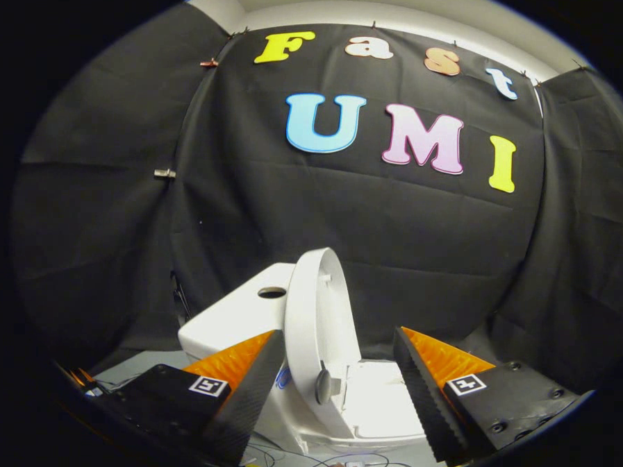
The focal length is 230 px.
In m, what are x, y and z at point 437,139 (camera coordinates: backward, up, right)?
(-0.767, 0.458, 0.510)

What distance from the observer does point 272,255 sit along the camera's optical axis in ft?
3.02

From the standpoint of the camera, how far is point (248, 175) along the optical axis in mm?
865

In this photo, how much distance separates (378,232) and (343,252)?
0.16m

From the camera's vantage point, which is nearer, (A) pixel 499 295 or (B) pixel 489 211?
(B) pixel 489 211

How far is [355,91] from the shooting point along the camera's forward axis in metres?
0.79

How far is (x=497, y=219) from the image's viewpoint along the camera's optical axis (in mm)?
774

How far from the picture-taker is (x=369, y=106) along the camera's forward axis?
78.9 cm

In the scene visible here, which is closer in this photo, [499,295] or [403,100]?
[403,100]

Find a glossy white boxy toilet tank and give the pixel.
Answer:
(232, 319)

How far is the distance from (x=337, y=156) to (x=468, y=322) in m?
1.14

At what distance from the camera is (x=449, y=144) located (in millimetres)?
762

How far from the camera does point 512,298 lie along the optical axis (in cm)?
81.1

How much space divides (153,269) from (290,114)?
3.407 feet

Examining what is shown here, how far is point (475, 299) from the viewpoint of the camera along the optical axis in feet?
2.83

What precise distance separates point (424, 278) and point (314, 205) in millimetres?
571

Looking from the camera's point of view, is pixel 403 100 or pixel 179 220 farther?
pixel 179 220

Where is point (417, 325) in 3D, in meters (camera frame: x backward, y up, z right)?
(-0.921, -0.506, 0.492)
